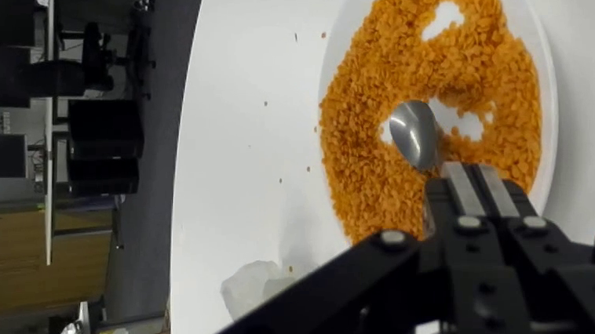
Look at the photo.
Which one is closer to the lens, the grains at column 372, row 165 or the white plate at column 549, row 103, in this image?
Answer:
white plate
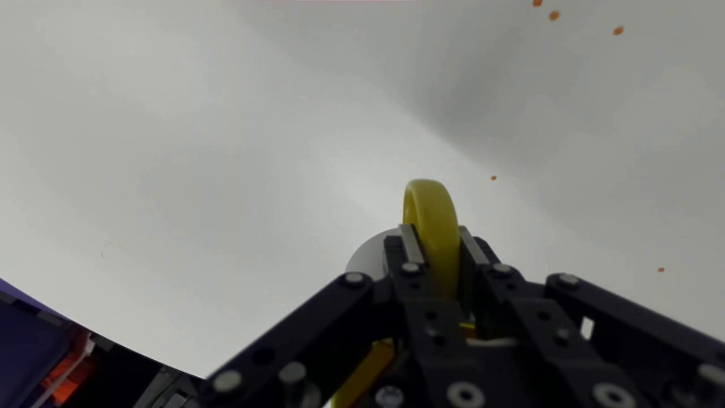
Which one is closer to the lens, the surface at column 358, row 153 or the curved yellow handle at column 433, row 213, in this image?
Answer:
curved yellow handle at column 433, row 213
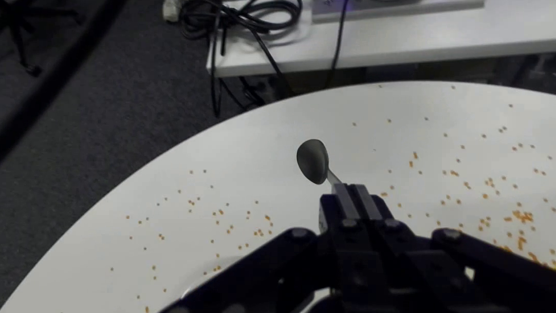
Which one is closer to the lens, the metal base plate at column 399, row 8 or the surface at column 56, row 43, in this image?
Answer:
metal base plate at column 399, row 8
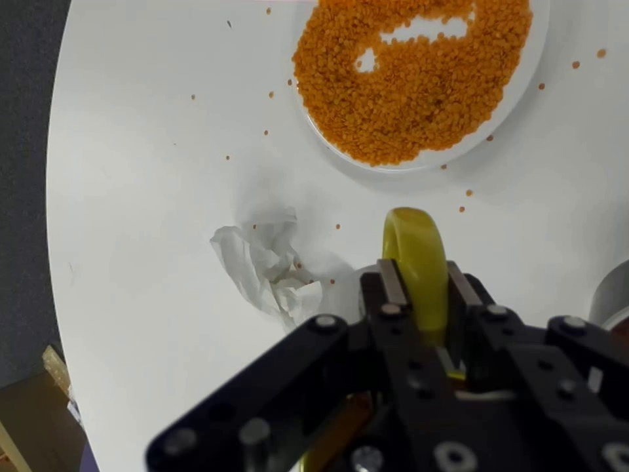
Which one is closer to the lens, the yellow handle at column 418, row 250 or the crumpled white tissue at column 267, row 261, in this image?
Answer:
yellow handle
